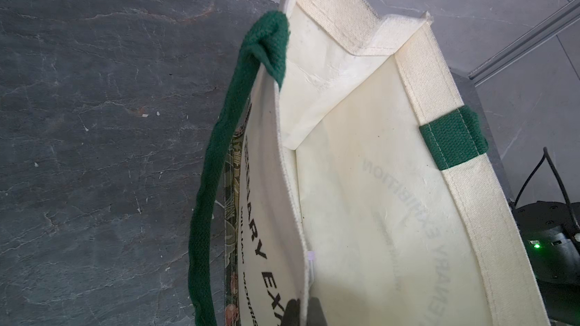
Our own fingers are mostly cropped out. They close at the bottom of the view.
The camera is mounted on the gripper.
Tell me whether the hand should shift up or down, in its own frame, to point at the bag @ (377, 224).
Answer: down
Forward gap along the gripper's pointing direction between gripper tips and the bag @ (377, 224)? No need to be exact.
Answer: 14 cm
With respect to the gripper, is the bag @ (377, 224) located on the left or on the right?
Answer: right
